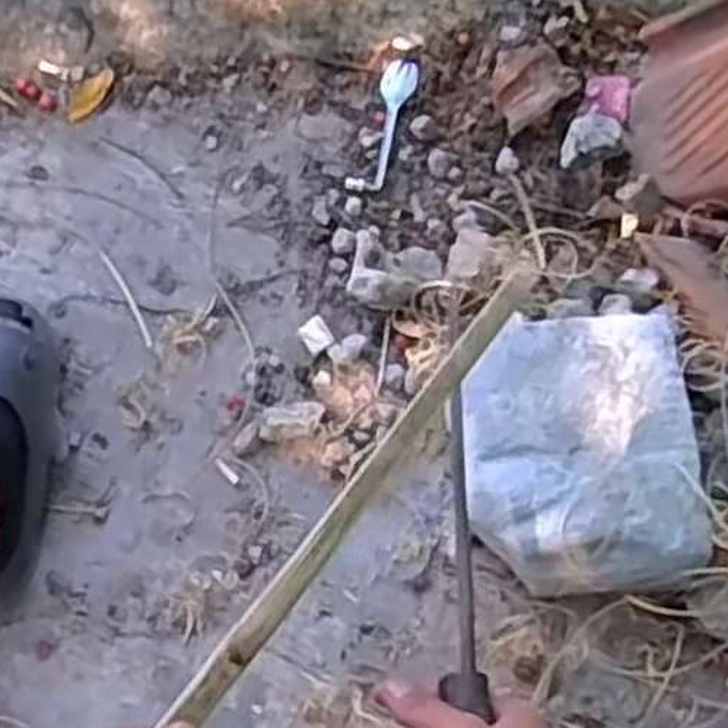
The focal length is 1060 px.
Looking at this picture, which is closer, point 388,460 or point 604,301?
point 388,460

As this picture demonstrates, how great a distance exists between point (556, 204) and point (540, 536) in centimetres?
36.9

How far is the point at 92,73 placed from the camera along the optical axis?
113.7cm

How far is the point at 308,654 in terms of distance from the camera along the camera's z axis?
907mm

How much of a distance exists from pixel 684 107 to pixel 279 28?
0.43m

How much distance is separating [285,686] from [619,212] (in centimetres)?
55.6

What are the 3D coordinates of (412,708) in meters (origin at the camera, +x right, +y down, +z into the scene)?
(0.026, 0.185, 0.567)

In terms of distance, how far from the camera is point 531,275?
102.6cm

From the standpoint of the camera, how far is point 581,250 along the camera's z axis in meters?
1.05

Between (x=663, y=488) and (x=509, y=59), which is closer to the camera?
(x=663, y=488)

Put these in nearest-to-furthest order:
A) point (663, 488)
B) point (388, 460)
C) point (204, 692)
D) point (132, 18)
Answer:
point (204, 692), point (388, 460), point (663, 488), point (132, 18)

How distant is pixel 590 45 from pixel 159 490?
0.67m

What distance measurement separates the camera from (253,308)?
1.05 meters

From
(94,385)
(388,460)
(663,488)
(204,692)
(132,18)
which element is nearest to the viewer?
(204,692)

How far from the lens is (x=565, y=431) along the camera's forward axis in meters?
0.90

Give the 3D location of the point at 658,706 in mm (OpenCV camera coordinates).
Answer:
(249, 291, 900)

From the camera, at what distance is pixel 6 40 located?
1.13 meters

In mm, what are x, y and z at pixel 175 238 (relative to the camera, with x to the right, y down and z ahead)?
(-191, -127, 1071)

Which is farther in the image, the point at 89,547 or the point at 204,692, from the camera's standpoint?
the point at 89,547

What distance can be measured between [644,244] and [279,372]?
0.38m

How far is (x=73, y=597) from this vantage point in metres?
0.92

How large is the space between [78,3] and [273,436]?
52.5 cm

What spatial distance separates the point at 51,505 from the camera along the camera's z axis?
952mm
